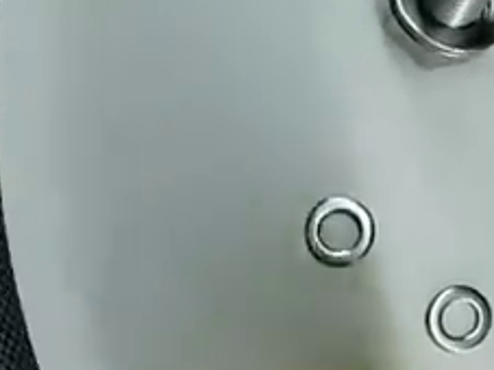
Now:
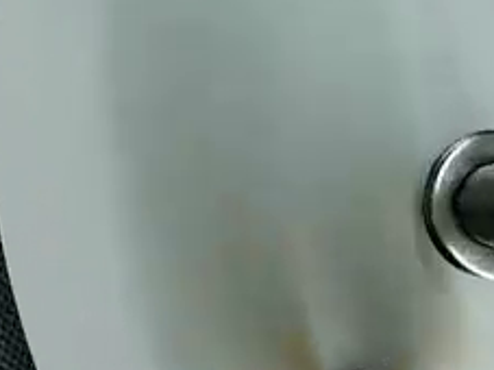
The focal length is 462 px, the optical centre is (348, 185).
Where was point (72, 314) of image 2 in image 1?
[56, 150]
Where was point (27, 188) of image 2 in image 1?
[31, 44]
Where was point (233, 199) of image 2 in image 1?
[225, 24]
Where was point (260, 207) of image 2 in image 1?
[247, 29]
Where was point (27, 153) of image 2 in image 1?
[36, 16]
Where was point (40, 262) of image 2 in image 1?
[32, 106]
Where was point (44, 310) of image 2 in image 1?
[27, 152]
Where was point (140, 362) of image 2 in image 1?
[119, 186]
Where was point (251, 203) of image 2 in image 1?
[240, 26]
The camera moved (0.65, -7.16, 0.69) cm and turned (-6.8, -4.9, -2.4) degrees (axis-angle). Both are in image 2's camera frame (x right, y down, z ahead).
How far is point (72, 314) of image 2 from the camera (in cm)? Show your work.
Same point in image 1: (56, 150)
Lens distortion: too large to triangulate
Depth ≈ 12.4 cm
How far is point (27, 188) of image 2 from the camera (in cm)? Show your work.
Same point in image 1: (31, 44)
Lens distortion: too large to triangulate
Depth ≈ 12.6 cm
